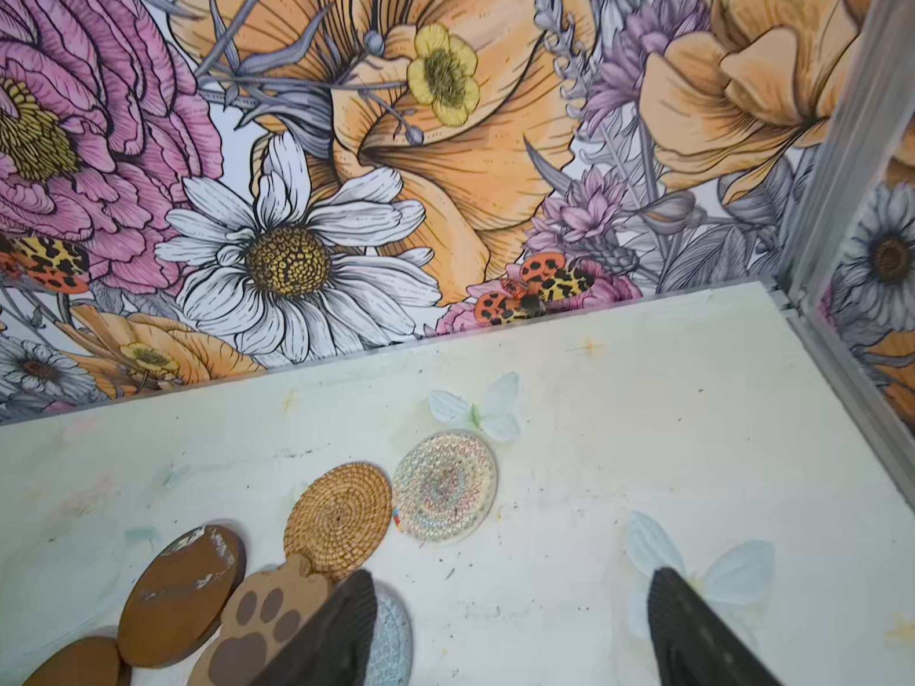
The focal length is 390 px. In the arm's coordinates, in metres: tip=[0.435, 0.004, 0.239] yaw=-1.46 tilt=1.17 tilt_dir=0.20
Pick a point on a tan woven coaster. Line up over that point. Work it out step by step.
Tan woven coaster: at (339, 520)
Spot straight below the gripper: (584, 670)
Gap right in the picture ~ -0.220 m
Gap up in the picture ~ 0.109 m
Picture right, in the arm's axes = (cos(yaw), sin(yaw)) = (cos(-1.46), sin(-1.46)) = (0.111, -0.994)
Picture up, in the arm's axes = (-sin(yaw), cos(yaw)) = (0.994, 0.111)
Move = gap right * picture right + gap up * picture up = -0.220 * (0.111, -0.994) + 0.109 * (0.994, 0.111) = (0.084, 0.231) m
New position = tip + move = (0.435, 0.004) + (0.084, 0.231) = (0.519, 0.235) m
Distance to move = sqrt(0.084**2 + 0.231**2) = 0.246 m
Lined up before moving (within 0.02 m)? 0.246 >= 0.02, so no
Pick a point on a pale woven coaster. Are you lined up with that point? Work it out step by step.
Pale woven coaster: at (447, 471)
Spot straight below the gripper: (584, 670)
Gap right in the picture ~ -0.117 m
Gap up in the picture ~ 0.146 m
Picture right, in the arm's axes = (cos(yaw), sin(yaw)) = (cos(-1.46), sin(-1.46)) = (0.111, -0.994)
Picture up, in the arm's axes = (-sin(yaw), cos(yaw)) = (0.994, 0.111)
Move = gap right * picture right + gap up * picture up = -0.117 * (0.111, -0.994) + 0.146 * (0.994, 0.111) = (0.132, 0.133) m
New position = tip + move = (0.435, 0.004) + (0.132, 0.133) = (0.567, 0.137) m
Distance to move = sqrt(0.132**2 + 0.133**2) = 0.187 m
Lined up (within 0.02 m)? 0.187 >= 0.02, so no
